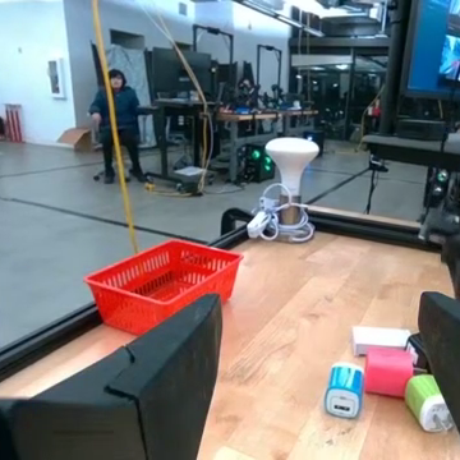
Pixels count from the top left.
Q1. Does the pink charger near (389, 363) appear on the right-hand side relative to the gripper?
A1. Yep.

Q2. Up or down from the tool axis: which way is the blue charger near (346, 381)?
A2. To aim directly at the blue charger near (346, 381), the end effector must shift, in its own frame, down.

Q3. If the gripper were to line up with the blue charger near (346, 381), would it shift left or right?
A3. In this image, the blue charger near (346, 381) sits on the gripper's right.

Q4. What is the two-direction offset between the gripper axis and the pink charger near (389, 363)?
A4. The sideways and vertical offset from the gripper's axis to the pink charger near (389, 363) is 0.086 m right and 0.180 m down.

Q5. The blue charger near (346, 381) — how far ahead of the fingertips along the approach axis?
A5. In the gripper's forward direction, the gap from the tips to the blue charger near (346, 381) measures 0.191 m.

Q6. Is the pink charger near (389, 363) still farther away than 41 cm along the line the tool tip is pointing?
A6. Nope.

